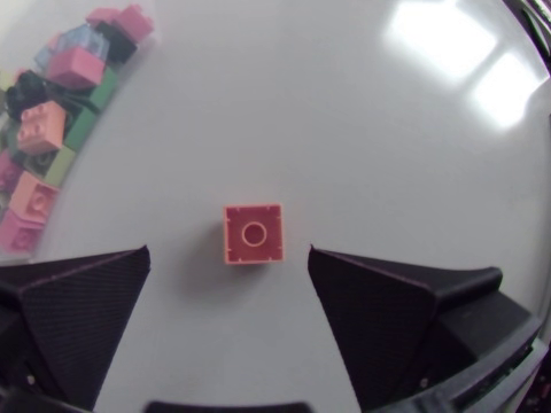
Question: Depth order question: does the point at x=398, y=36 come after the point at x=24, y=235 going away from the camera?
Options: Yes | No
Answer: Yes

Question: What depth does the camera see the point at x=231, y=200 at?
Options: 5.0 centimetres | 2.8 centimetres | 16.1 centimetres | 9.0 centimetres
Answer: 16.1 centimetres

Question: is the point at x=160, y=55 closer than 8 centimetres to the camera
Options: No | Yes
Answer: No

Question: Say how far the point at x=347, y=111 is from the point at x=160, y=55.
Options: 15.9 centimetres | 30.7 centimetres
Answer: 15.9 centimetres

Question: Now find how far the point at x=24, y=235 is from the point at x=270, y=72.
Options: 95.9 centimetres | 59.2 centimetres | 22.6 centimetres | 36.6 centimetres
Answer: 22.6 centimetres

